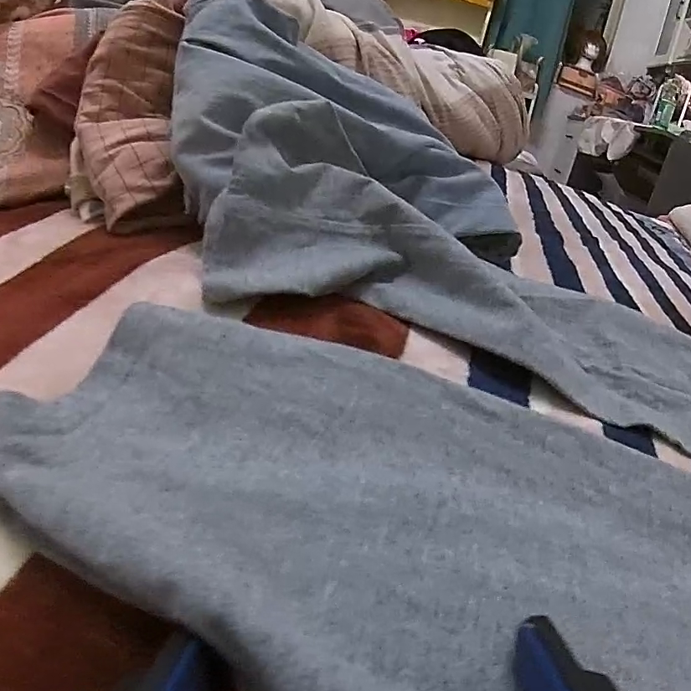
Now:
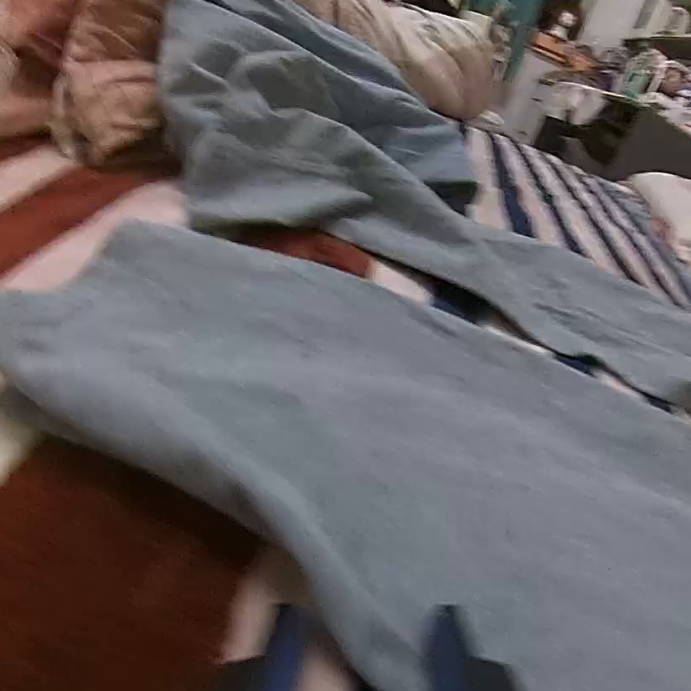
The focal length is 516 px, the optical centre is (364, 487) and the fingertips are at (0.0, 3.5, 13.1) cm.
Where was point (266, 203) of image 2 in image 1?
[288, 270]
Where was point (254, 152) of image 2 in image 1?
[273, 212]
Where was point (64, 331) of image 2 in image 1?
[69, 440]
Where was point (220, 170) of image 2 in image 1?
[236, 235]
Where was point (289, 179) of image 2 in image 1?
[312, 242]
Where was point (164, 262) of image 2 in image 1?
[176, 352]
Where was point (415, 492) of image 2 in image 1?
[451, 612]
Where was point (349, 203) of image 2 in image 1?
[379, 265]
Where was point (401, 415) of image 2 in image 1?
[437, 520]
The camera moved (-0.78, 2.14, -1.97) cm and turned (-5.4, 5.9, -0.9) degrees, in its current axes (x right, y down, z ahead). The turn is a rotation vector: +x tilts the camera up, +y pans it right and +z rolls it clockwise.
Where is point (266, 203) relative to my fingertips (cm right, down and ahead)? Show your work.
Match in image 1: (288, 270)
Lens distortion: too large to triangulate
Depth by eye: about 24.2 cm
Right of the camera: about -5.2 cm
Down from the camera: about -15.2 cm
Offset = (right, down, depth) - fingertips = (-5.2, -15.2, 24.2) - (0.0, 3.5, 13.1) = (-5.2, -18.7, 11.1) cm
Is that point where the fingertips would close? no
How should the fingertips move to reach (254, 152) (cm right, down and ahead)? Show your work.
Match in image 1: (273, 212)
Lens distortion: too large to triangulate
Depth by eye: about 24.5 cm
Right of the camera: about -6.3 cm
Down from the camera: about -19.3 cm
Offset = (right, down, depth) - fingertips = (-6.3, -19.3, 24.5) - (0.0, 3.5, 13.1) = (-6.3, -22.8, 11.4) cm
Is that point where the fingertips would close? no
